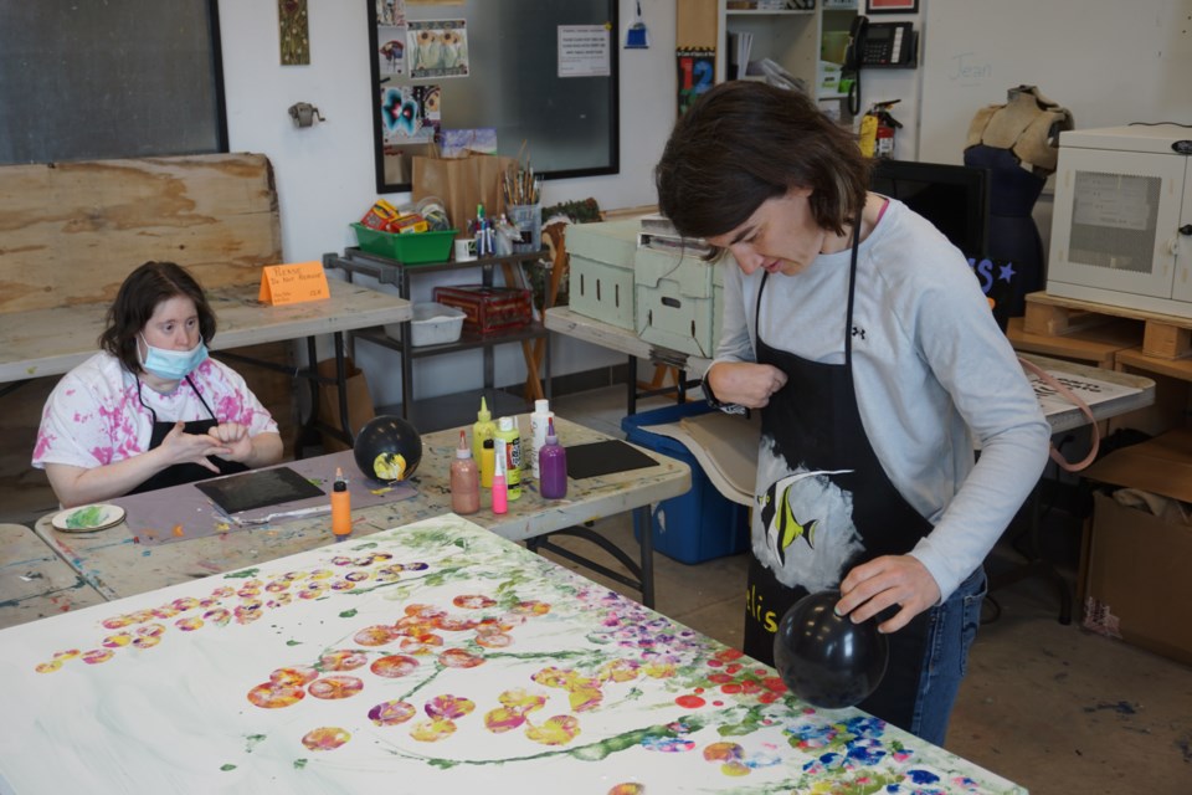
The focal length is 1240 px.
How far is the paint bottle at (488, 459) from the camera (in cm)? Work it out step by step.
Edge pixels: (489, 438), (486, 487)
Real size ≈ 9.6 cm
Size in the image = sqrt((489 - 486)^2 + (487 - 438)^2) = 49 px
Distance = focal length * real size / size in the image = 1240 * 9.6 / 49 = 242.9 cm
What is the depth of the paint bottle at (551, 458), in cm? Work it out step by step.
Edge pixels: (552, 417), (551, 500)
Real size ≈ 16.1 cm
Size in the image = sqrt((552 - 551)^2 + (500 - 417)^2) = 83 px
Distance = focal length * real size / size in the image = 1240 * 16.1 / 83 = 240.5 cm
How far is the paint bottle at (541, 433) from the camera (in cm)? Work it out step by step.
Edge pixels: (549, 402), (532, 475)
Real size ≈ 15.1 cm
Size in the image = sqrt((549 - 532)^2 + (475 - 402)^2) = 75 px
Distance = focal length * real size / size in the image = 1240 * 15.1 / 75 = 249.7 cm
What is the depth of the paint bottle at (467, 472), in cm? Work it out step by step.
Edge pixels: (461, 430), (468, 515)
Real size ≈ 16.0 cm
Size in the image = sqrt((468 - 461)^2 + (515 - 430)^2) = 85 px
Distance = focal length * real size / size in the image = 1240 * 16.0 / 85 = 233.4 cm
